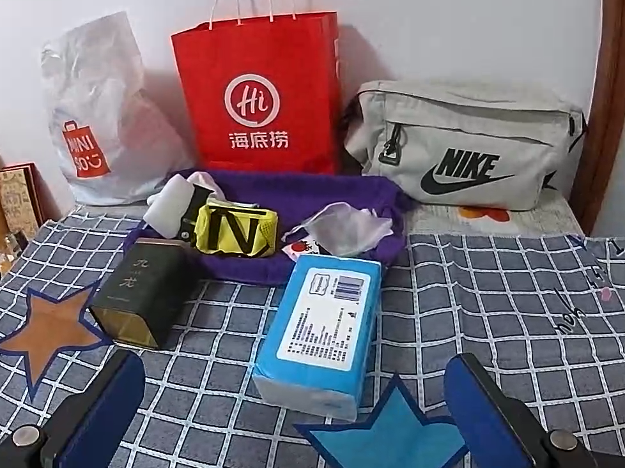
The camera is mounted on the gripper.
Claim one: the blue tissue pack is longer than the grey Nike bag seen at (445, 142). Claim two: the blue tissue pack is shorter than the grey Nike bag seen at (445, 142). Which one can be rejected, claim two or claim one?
claim one
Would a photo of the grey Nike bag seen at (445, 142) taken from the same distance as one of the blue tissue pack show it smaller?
no
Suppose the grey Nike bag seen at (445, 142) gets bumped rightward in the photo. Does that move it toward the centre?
no
